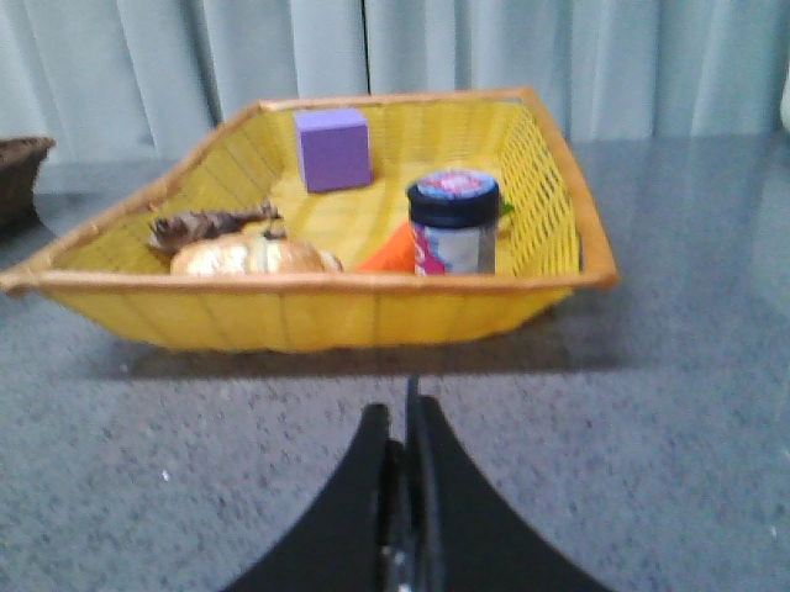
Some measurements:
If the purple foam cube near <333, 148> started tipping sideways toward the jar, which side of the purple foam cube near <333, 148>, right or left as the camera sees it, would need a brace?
right
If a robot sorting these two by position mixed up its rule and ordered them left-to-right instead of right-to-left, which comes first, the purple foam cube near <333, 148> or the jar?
the purple foam cube
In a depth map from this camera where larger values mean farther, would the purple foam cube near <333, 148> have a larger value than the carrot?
yes
